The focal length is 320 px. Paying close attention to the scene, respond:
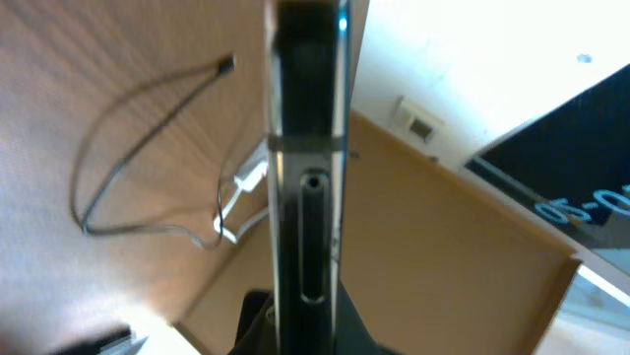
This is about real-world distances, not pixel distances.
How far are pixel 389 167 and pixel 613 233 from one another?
558 mm

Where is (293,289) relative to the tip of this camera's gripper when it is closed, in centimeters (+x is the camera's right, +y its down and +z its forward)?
(-0.3, -1.3, -3.5)

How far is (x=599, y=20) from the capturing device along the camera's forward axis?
37.9 cm

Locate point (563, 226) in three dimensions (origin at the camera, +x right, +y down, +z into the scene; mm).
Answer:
(673, 130, 860)

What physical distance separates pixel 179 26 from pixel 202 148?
17.4cm

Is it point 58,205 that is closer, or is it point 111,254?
point 58,205

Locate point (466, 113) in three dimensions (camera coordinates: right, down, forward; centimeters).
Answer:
(31.9, -13.7, 67.7)

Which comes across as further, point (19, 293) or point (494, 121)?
point (494, 121)

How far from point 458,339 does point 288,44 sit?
0.96 metres

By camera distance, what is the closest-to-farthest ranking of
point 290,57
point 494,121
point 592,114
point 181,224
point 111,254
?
point 290,57, point 111,254, point 181,224, point 592,114, point 494,121

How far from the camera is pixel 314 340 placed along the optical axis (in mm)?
63

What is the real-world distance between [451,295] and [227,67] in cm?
80.2

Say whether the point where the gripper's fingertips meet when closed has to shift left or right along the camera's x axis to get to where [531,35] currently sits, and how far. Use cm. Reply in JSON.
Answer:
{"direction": "right", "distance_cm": 30.4}

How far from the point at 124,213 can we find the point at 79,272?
8.1cm

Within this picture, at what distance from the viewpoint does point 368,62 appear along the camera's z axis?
0.75 m

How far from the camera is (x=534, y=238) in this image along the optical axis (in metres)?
0.89

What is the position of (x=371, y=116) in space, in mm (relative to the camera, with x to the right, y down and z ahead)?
(168, -186, 971)

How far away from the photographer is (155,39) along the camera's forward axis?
9.73 inches

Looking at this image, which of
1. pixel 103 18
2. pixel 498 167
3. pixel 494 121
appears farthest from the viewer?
pixel 498 167

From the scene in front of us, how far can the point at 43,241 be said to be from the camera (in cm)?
27.5

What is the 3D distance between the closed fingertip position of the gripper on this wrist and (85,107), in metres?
0.23

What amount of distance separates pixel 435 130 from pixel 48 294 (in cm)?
78.9

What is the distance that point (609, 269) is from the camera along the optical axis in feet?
2.91

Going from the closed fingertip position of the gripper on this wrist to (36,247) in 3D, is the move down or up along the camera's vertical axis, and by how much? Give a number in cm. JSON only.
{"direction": "down", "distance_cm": 2.5}

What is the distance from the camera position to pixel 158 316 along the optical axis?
2.203ft

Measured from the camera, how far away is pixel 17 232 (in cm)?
24.7

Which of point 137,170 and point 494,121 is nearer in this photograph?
point 137,170
